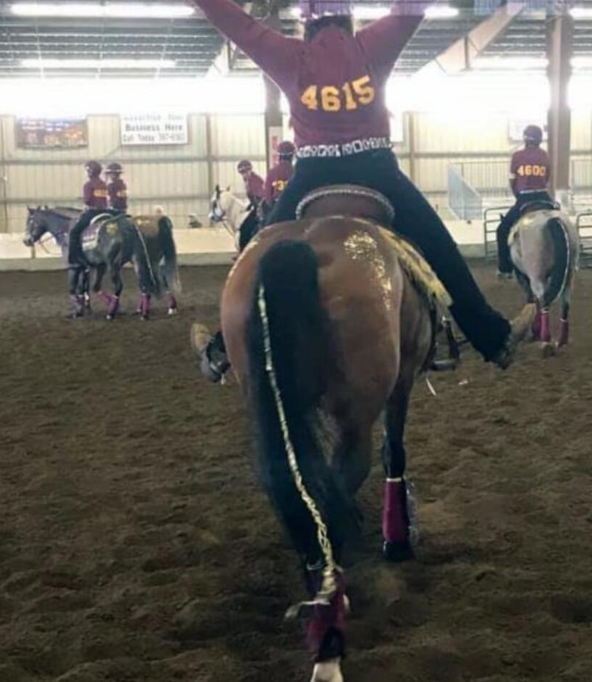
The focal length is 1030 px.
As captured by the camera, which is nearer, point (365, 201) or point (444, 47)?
point (365, 201)

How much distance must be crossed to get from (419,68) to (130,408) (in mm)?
29145

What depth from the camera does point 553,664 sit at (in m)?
3.37

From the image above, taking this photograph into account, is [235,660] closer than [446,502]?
Yes

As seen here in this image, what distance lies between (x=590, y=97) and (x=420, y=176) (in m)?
6.47

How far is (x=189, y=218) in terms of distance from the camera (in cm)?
3248

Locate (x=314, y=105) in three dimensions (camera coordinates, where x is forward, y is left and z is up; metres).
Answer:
(4.02, -0.07, 0.91)

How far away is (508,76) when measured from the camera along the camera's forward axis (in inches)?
1370

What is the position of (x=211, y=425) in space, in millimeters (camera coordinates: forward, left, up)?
(7519, 608, -613)

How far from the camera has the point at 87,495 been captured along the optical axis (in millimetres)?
5730

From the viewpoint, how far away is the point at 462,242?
25874 millimetres

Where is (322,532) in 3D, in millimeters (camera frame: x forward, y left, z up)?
(3193, -82, -590)

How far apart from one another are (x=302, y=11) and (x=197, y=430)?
385 cm

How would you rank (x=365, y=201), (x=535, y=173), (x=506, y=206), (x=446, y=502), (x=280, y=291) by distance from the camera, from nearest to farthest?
(x=280, y=291) → (x=365, y=201) → (x=446, y=502) → (x=535, y=173) → (x=506, y=206)

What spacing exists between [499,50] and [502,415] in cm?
2730

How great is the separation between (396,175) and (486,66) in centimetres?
3107

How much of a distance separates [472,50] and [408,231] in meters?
28.6

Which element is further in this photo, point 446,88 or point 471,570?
point 446,88

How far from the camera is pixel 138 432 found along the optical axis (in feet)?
24.0

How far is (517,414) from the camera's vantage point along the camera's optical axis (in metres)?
7.41

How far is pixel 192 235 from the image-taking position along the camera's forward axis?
26.2 metres

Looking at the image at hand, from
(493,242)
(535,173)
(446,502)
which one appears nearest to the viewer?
(446,502)

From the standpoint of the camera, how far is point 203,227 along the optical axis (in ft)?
93.4
